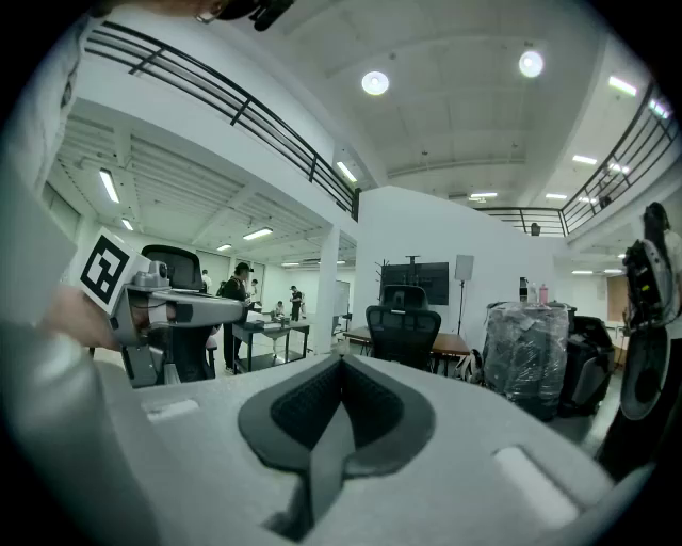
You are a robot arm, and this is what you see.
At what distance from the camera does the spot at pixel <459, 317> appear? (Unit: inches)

83.2 in

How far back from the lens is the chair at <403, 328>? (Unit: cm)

99.6 cm

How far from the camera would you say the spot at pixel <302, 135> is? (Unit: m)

2.502 m

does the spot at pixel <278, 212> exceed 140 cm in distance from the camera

yes

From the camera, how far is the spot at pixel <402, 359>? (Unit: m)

1.036 m

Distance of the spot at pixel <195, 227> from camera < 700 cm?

yes

